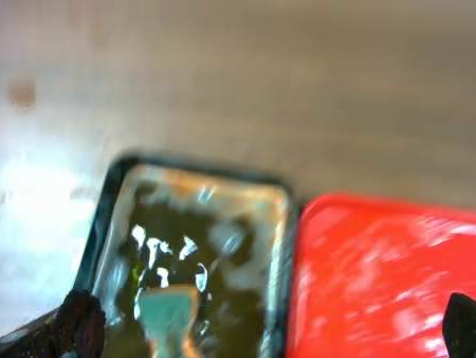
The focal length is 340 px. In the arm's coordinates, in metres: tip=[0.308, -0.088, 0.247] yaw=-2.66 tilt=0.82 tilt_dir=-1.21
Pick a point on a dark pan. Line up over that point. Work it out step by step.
Dark pan: at (199, 244)
Going straight down, the gripper lands at: (238, 316)
Gap right in the picture: about -0.043 m
Gap up in the picture: about 0.067 m
Picture right, in the arm's axes = (cos(yaw), sin(yaw)) = (cos(-2.66), sin(-2.66)) = (-0.886, -0.463)
Picture up, in the arm's axes = (-sin(yaw), cos(yaw)) = (0.463, -0.886)
Move = gap right * picture right + gap up * picture up = -0.043 * (-0.886, -0.463) + 0.067 * (0.463, -0.886) = (0.069, -0.039) m
Goal = tip + move = (0.308, -0.088) + (0.069, -0.039) = (0.377, -0.127) m
Length of the move = sqrt(0.069^2 + (-0.039)^2) = 0.079 m
Lined up before moving (within 0.02 m)? 0.079 >= 0.02, so no
